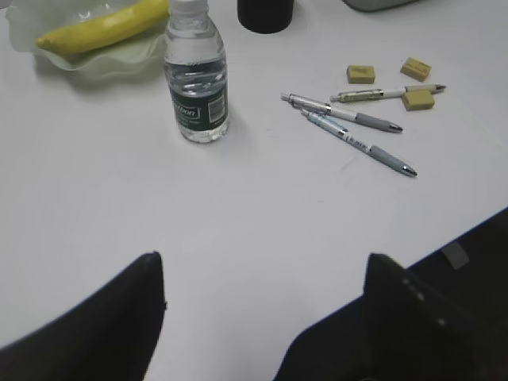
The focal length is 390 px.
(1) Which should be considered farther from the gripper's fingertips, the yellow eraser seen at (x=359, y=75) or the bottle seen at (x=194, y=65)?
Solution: The yellow eraser
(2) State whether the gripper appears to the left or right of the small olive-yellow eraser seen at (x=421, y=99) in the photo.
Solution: Left
